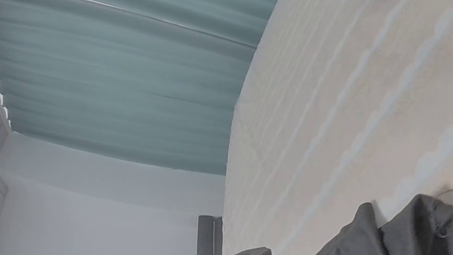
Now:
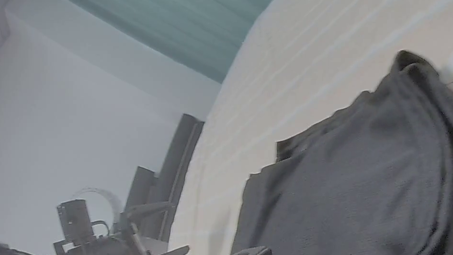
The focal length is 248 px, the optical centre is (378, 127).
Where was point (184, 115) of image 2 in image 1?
[200, 217]
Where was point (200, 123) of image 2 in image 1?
[218, 220]
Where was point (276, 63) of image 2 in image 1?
[266, 166]
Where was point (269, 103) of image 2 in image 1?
[273, 212]
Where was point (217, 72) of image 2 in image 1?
[216, 165]
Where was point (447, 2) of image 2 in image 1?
[396, 98]
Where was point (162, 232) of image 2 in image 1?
out of view
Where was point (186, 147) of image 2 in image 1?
[212, 247]
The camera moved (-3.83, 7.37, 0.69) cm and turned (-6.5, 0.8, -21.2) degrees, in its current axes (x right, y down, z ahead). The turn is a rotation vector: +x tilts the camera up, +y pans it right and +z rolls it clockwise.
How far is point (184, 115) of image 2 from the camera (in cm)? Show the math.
Same point in image 1: (200, 217)
Lens distortion: too large to triangulate
Estimated depth ≈ 204.2 cm
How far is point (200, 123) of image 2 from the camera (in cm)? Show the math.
Same point in image 1: (218, 220)
Lens distortion: too large to triangulate
Estimated depth ≈ 214.8 cm
